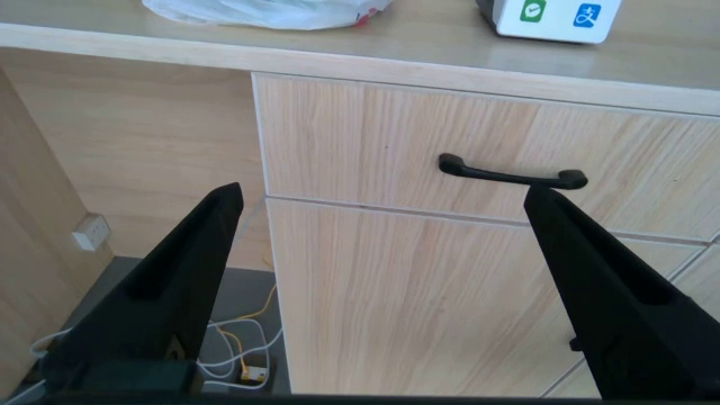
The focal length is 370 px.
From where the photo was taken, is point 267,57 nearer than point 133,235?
Yes

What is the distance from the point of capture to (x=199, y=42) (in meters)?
0.297

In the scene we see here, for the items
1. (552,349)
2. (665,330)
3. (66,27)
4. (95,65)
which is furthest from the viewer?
(95,65)

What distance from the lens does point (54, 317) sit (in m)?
1.138

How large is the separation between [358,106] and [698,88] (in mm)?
256

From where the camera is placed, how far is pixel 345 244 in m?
0.442

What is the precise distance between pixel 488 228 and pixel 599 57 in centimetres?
18.3

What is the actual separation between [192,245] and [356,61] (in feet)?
0.788

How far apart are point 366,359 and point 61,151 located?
1.030 m

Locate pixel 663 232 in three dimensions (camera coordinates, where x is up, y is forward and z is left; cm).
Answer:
(-2.3, 37.9, -31.0)

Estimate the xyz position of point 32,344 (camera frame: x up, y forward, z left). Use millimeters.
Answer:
(-389, 1083, 940)

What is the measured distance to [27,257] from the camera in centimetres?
101.9

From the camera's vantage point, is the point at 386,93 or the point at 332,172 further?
the point at 332,172

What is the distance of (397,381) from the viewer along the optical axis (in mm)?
679

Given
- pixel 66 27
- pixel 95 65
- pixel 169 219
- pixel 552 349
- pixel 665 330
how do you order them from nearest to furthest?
pixel 665 330, pixel 66 27, pixel 552 349, pixel 95 65, pixel 169 219

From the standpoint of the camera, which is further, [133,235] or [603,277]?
[133,235]

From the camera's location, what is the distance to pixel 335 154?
0.359 metres

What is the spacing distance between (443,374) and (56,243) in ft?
3.759

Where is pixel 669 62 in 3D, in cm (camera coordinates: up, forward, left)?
(12.2, 30.7, -25.7)

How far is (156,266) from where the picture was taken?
8.5cm

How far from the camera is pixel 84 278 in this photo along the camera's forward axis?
48.12 inches

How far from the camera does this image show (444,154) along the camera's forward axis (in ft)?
1.128

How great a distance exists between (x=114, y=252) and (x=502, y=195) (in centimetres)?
141.9
